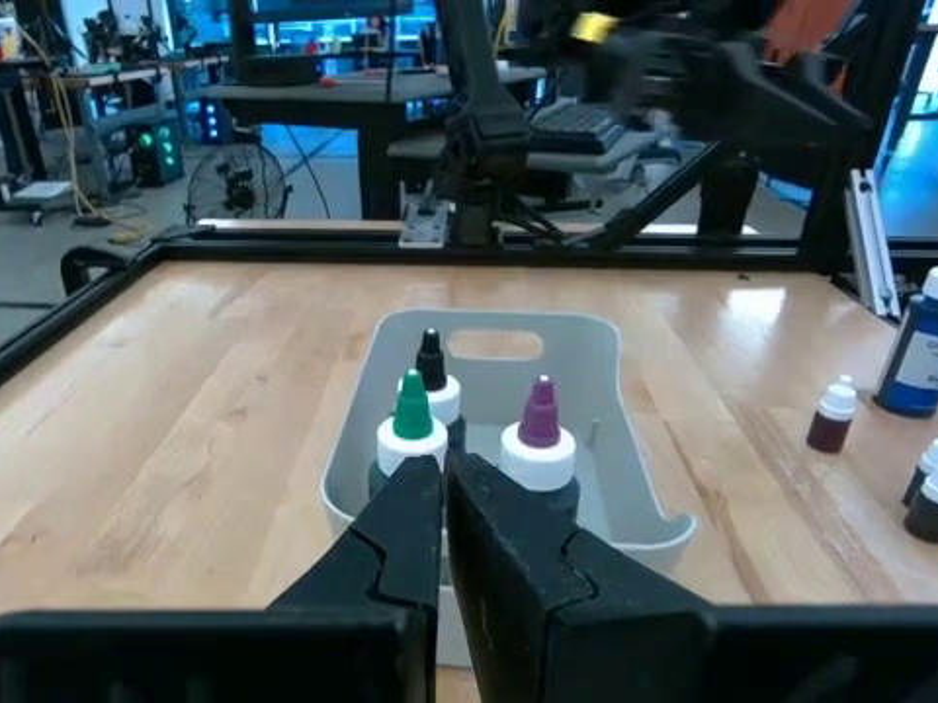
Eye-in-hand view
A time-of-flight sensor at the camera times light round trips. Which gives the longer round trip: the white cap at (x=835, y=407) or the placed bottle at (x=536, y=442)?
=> The white cap
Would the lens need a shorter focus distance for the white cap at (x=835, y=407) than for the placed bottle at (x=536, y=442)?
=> No
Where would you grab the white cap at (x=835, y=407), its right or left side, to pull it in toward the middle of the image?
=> Left
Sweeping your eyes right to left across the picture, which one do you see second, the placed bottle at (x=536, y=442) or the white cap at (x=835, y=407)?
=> The placed bottle
